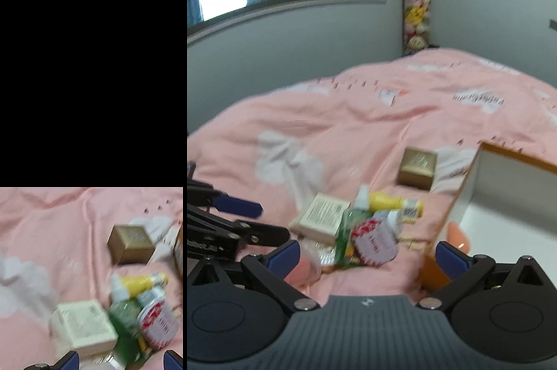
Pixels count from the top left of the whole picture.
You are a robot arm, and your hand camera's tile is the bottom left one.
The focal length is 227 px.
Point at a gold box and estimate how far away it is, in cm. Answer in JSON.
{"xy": [130, 245], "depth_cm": 35.3}
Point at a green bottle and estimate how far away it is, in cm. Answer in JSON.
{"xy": [124, 327], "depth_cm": 27.3}
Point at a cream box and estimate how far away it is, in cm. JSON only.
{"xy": [83, 327], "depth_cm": 26.9}
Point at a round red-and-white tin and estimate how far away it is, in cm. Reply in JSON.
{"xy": [157, 323], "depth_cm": 27.6}
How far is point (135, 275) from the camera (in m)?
0.350
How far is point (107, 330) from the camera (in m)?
0.276
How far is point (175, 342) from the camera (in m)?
0.297
